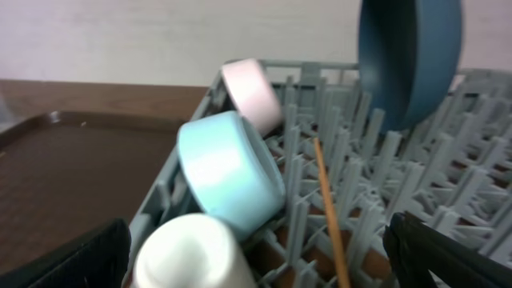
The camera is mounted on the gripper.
How much should the end effector move right or left, up or down, and forward or back to get to the cup, in inches? -> left 1.5 inches; down 2.0 inches; forward 1.5 inches
